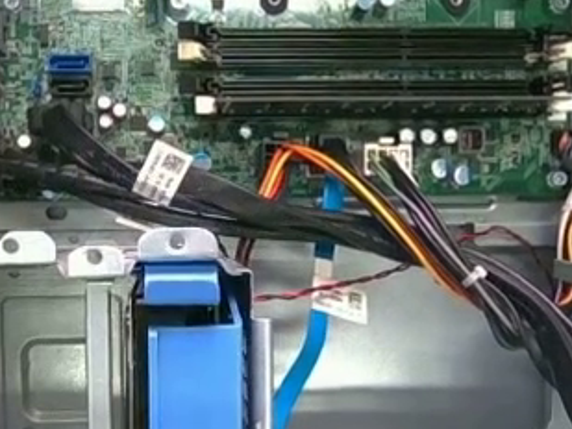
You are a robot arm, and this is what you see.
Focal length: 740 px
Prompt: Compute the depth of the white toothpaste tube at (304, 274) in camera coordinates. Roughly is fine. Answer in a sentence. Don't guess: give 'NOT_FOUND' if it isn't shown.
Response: NOT_FOUND

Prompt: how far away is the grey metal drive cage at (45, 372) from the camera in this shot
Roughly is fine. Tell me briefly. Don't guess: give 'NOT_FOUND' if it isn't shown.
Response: Around 30 centimeters.

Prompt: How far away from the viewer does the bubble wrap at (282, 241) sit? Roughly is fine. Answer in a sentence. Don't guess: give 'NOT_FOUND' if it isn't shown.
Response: NOT_FOUND

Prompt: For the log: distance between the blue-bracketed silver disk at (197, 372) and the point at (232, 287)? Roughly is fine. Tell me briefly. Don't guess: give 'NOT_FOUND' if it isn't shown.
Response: Around 2 centimeters.

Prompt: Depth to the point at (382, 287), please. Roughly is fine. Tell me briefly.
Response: About 33 centimeters from the camera.

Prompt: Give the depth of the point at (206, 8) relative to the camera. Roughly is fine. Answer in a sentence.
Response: That's 30 centimeters.

